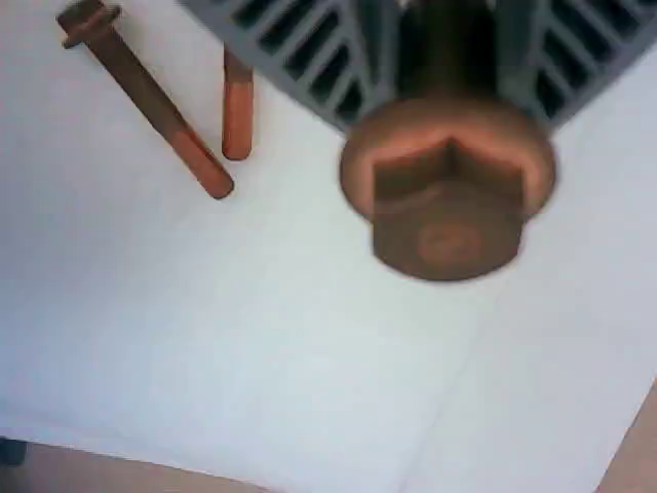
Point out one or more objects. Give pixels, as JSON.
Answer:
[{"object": "bolt", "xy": [449, 190]}]

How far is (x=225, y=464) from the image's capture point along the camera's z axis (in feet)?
0.89

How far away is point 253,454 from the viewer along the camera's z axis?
0.27 m
